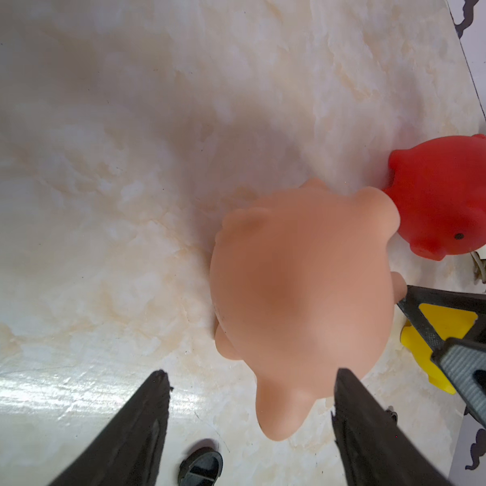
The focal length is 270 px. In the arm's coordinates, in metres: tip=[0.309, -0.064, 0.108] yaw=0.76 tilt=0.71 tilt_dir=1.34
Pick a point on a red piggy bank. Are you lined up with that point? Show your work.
Red piggy bank: at (446, 198)
Where the gripper would land if lowered vertically: (160, 304)
Gap right in the picture ~ 0.240 m
Gap up in the picture ~ 0.064 m
Picture right, in the arm's axes = (cos(yaw), sin(yaw)) = (cos(0.76), sin(0.76)) = (0.725, 0.689)
Picture up, in the arm's axes = (-sin(yaw), cos(yaw)) = (-0.689, 0.725)
Move = gap right * picture right + gap up * picture up = 0.240 * (0.725, 0.689) + 0.064 * (-0.689, 0.725) = (0.130, 0.212) m
New position = tip + move = (0.309, -0.064) + (0.130, 0.212) = (0.439, 0.148) m
Length of the move = sqrt(0.130**2 + 0.212**2) = 0.249 m
Lined up (within 0.02 m)? 0.249 >= 0.02, so no
